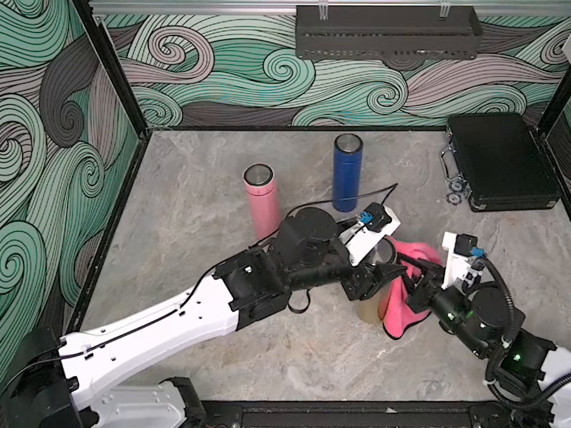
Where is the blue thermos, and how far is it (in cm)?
(346, 147), 90.1 cm
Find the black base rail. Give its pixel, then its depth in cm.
(236, 426), 74.4 cm
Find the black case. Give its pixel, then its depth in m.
(485, 146), 1.153 m
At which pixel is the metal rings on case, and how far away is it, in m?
(451, 166), 1.146 m
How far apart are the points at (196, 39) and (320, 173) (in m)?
0.468
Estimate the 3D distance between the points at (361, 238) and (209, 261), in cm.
50.8
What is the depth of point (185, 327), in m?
0.471
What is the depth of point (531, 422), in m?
0.645
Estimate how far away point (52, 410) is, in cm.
38.1
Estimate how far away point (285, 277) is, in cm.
53.8
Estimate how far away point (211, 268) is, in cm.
53.9
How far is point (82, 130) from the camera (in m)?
0.986
